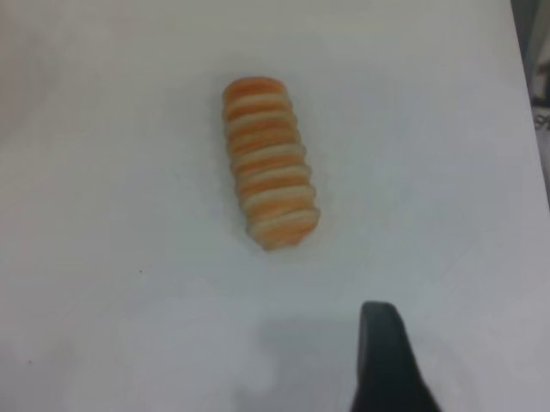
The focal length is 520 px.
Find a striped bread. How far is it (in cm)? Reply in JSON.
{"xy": [276, 192], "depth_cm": 41.0}
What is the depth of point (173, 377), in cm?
40.5
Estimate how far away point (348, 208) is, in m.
0.46
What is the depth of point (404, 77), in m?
0.49
